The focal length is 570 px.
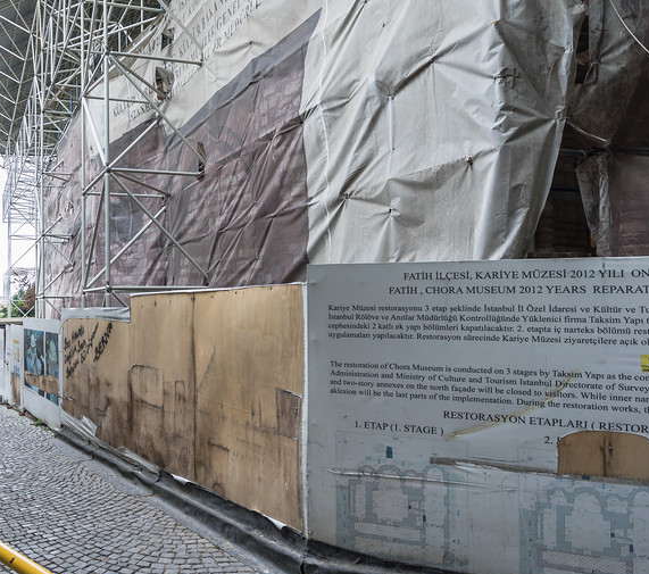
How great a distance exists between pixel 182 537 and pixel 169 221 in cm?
703

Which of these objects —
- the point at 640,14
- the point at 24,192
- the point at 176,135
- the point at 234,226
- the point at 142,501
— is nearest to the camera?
the point at 640,14

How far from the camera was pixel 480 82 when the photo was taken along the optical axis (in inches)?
198

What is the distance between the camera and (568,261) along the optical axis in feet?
13.5

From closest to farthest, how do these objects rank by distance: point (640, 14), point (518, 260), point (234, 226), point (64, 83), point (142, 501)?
point (518, 260), point (640, 14), point (142, 501), point (234, 226), point (64, 83)

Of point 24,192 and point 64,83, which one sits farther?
point 24,192

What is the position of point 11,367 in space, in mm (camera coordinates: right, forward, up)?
(-9581, 16618, -2477)

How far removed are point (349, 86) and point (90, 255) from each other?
22.7ft

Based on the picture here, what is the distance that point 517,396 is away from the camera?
4.23 meters

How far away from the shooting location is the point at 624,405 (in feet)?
13.1

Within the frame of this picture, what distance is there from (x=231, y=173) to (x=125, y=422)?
4.25 m

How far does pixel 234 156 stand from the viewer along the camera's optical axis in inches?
355

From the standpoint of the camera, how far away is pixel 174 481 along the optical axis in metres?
7.00

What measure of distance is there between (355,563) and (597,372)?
235 centimetres

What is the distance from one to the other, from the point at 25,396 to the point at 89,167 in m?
6.63

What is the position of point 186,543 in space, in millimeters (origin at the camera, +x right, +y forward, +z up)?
(-1367, 5557, -2538)

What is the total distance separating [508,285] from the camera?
427 cm

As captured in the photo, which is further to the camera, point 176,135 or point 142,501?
point 176,135

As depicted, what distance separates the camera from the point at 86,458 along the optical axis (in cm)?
932

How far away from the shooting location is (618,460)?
13.1ft

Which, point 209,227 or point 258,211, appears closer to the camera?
point 258,211

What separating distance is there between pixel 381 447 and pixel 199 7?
30.3ft

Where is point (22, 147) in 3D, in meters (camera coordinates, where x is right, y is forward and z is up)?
(-14.91, 26.55, 6.90)
